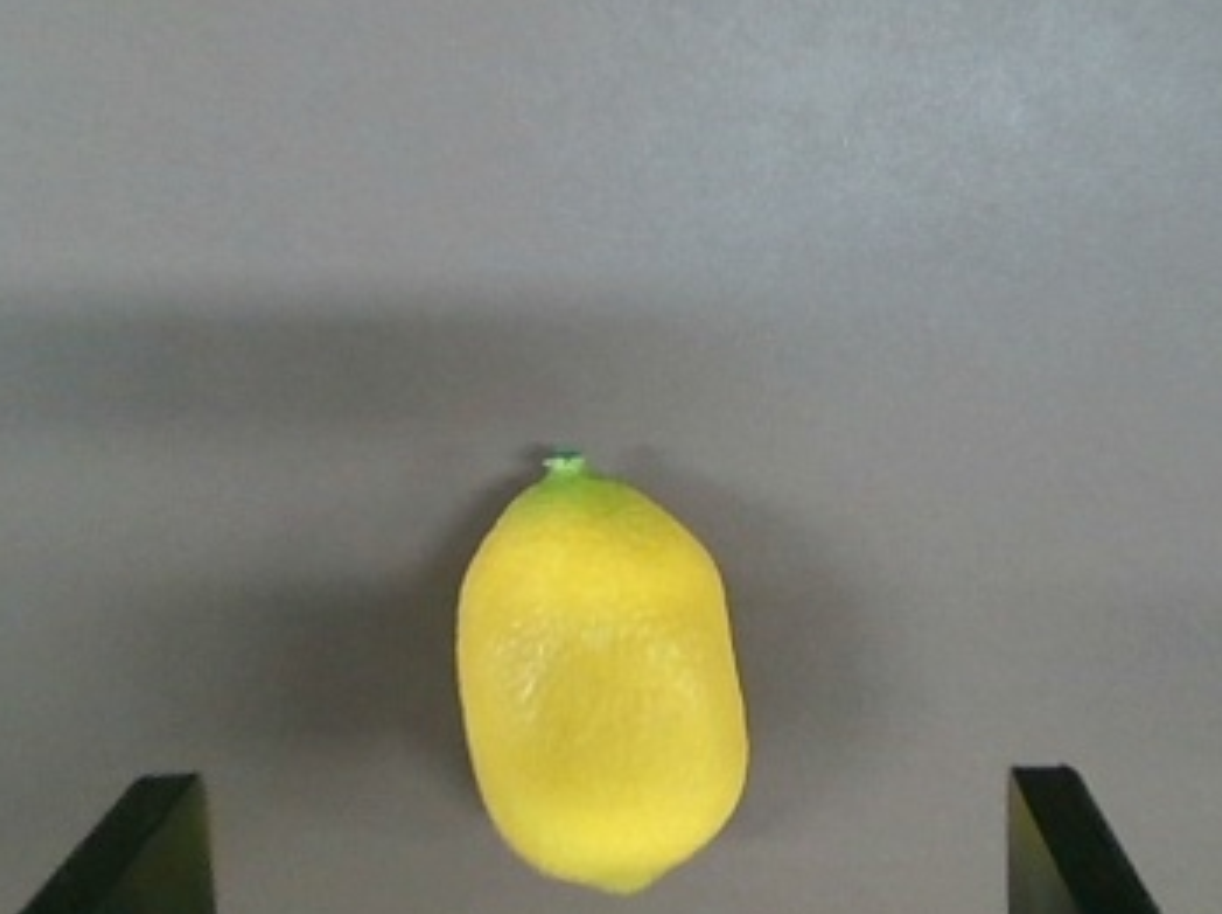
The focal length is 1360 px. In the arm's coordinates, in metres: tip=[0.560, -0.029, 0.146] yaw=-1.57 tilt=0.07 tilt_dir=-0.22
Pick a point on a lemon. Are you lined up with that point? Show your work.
Lemon: at (600, 677)
Where the gripper would land: (634, 580)
Error right in the picture ≈ -0.006 m
Error up in the picture ≈ -0.016 m
Picture right, in the arm's axes = (cos(yaw), sin(yaw)) = (cos(-1.57), sin(-1.57)) = (0.001, -1.000)
Picture up, in the arm's axes = (-sin(yaw), cos(yaw)) = (1.000, 0.001)
Move = error right × picture right + error up × picture up = -0.006 × (0.001, -1.000) + (-0.016) × (1.000, 0.001) = (-0.016, 0.006) m
Target = tip + move = (0.560, -0.029) + (-0.016, 0.006) = (0.544, -0.023) m
Length of the move = √((-0.016)² + 0.006²) = 0.017 m
Lined up (within 0.02 m)? 0.017 < 0.02, so yes
